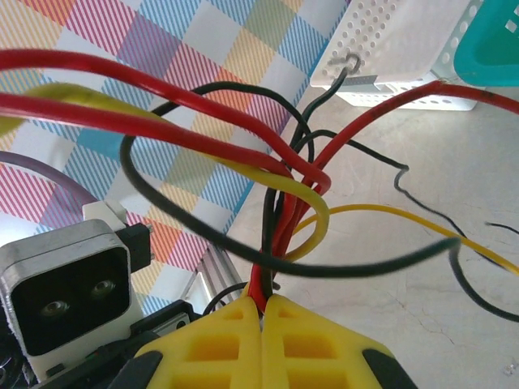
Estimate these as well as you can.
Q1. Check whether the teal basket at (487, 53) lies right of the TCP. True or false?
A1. True

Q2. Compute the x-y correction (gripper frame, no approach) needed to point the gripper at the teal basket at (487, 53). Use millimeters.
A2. Right: 156 millimeters, then up: 65 millimeters.

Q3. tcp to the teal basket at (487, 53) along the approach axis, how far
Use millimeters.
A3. Approximately 169 millimeters.

